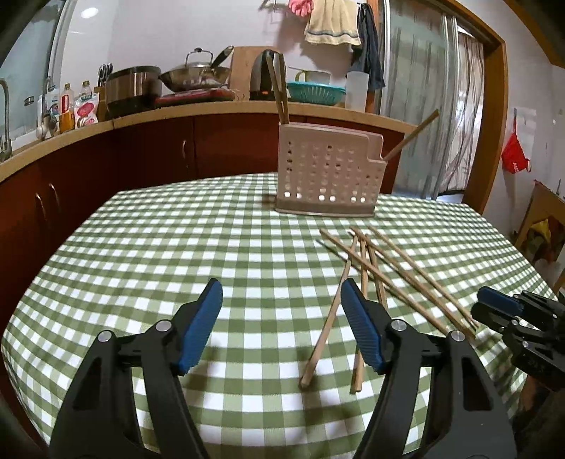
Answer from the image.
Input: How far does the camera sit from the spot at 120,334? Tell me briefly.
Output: Measured from the camera, the spot at 120,334 is 14.4 centimeters away.
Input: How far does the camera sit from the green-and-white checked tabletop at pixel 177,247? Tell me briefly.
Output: Measured from the camera, the green-and-white checked tabletop at pixel 177,247 is 26.7 centimeters away.
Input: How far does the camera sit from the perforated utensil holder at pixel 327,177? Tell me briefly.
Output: Measured from the camera, the perforated utensil holder at pixel 327,177 is 33.1 centimeters away.
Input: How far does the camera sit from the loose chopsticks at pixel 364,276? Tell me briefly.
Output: Measured from the camera, the loose chopsticks at pixel 364,276 is 23.8 centimeters away.
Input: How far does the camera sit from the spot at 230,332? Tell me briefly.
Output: Measured from the camera, the spot at 230,332 is 17.3 centimeters away.
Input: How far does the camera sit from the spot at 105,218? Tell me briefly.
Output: Measured from the camera, the spot at 105,218 is 31.9 centimeters away.
